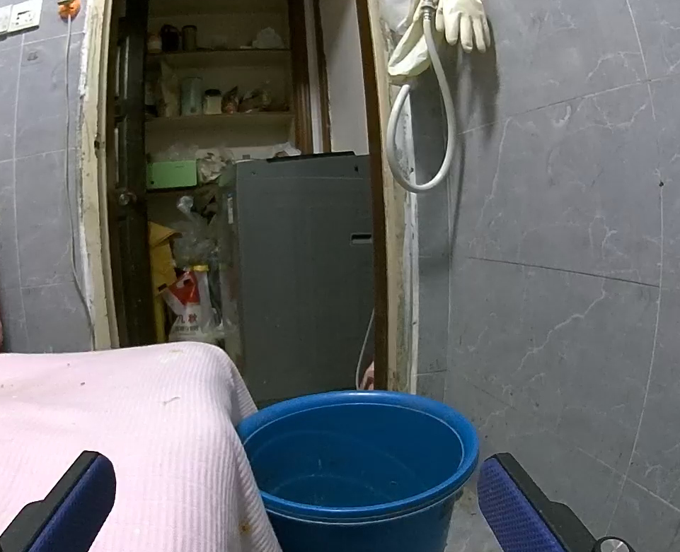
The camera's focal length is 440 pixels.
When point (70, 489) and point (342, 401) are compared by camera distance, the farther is point (342, 401).
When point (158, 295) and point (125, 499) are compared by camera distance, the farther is point (158, 295).
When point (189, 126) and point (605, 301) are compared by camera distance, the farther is point (189, 126).
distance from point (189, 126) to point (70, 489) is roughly 224.7 centimetres
